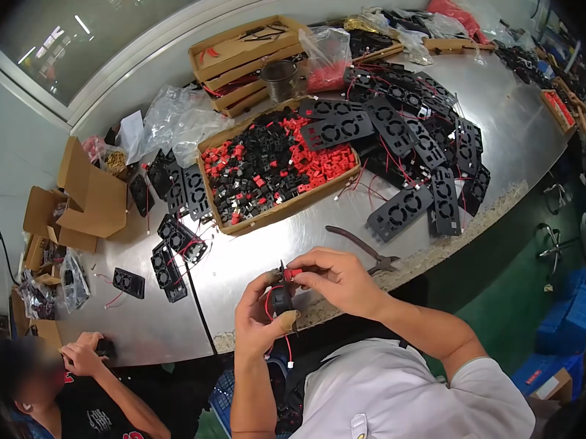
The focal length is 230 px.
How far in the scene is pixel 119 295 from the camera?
0.450 m

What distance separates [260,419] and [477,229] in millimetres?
582

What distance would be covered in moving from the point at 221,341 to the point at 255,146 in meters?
0.412

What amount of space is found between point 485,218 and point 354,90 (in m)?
0.440

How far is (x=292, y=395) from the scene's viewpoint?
48.0cm

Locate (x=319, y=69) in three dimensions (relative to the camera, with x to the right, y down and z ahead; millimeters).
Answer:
(70, -387, 485)

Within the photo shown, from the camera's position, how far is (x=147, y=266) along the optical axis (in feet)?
1.518

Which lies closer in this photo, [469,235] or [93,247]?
[469,235]

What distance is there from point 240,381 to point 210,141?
1.695ft

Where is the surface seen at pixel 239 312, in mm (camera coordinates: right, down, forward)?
(-75, 130, 290)

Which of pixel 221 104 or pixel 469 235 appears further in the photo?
pixel 221 104

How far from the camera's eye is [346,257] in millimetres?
264

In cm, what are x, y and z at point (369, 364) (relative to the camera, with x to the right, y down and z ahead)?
(14.6, 27.1, 33.9)

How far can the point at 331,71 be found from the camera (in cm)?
48.2

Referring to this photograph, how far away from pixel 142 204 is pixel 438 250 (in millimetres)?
700

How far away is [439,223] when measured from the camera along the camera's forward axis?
363 mm

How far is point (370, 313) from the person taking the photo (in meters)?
0.261

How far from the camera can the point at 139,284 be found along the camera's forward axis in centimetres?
44.8

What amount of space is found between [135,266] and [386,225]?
1.953ft

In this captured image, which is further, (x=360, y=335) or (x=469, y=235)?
(x=360, y=335)

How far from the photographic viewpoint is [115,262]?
0.483 meters
